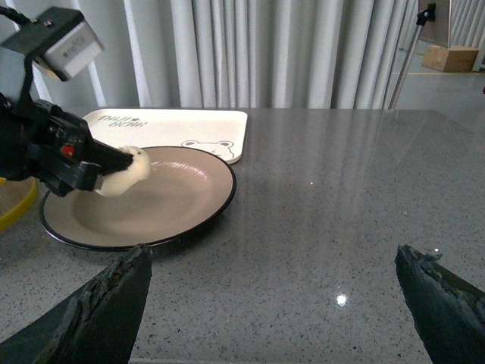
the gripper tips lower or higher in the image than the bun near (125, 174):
Lower.
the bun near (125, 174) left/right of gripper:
Left.
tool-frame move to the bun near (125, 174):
Left by 138 millimeters / down by 86 millimeters / forward by 217 millimeters.
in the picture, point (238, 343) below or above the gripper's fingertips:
Below.
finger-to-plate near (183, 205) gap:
289 millimeters.
